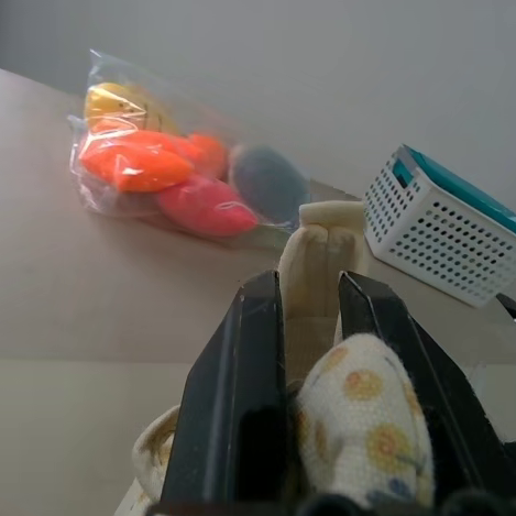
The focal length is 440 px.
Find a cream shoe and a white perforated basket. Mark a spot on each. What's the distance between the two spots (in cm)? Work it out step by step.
Cream shoe: pixel (363, 424), depth ≈ 5.7 cm
White perforated basket: pixel (451, 237), depth ≈ 54.3 cm
Difference in the image plane ≈ 21.9 cm
Depth difference = 54.3 - 5.7 = 48.6 cm
Total distance = √(difference in the image plane² + depth difference²) = √(21.9² + 48.6²) = 53.3 cm
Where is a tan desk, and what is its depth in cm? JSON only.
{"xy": [22, 275], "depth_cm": 25.8}
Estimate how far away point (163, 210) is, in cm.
34.8
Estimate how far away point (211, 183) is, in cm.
34.4
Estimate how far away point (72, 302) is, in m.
0.262
